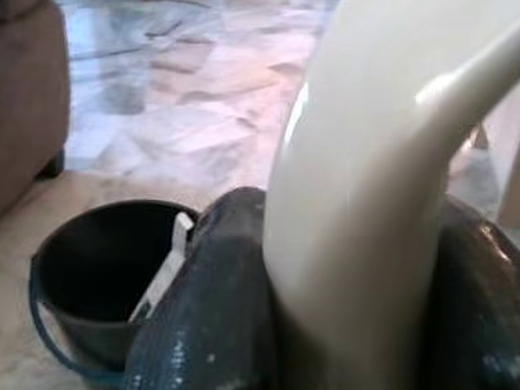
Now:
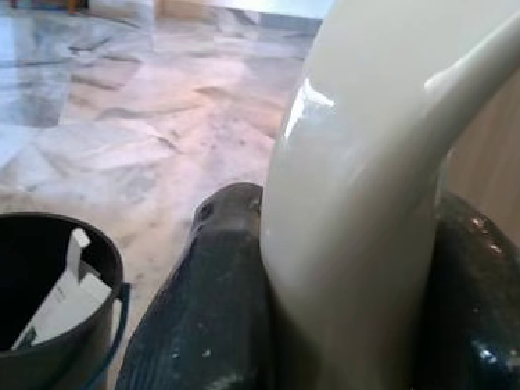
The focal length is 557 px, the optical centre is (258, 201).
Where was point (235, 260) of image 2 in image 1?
on the gripper
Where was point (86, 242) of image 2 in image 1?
[190, 224]
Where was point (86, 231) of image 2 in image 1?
[189, 214]
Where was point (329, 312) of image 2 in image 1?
on the gripper
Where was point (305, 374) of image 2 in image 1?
on the gripper
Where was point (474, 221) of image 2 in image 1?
on the gripper
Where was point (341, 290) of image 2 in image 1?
on the gripper
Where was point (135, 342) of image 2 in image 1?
on the gripper
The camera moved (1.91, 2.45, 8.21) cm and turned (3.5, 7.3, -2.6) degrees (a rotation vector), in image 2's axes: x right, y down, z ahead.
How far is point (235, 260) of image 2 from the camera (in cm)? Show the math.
Match in image 1: it moves with the camera, so can't triangulate
Depth ~ 6.8 cm
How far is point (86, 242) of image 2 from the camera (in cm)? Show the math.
Match in image 1: (190, 224)
Lens distortion: small
Without the rotation = (190, 224) rotated by (-3.5, -7.3, 2.6) degrees = (114, 254)
Shift in x = 114 - 86 = 28 px
Pixels from centre = 114 - 258 = -144 px
Depth = (focal length * move right - pixels from centre * move ahead) / shift = (557 * 1.91 - (-144) * 8.21) / 28 = (1063.87 - (-1182.24)) / 28 = 2246.11 / 28 = 80.2 cm
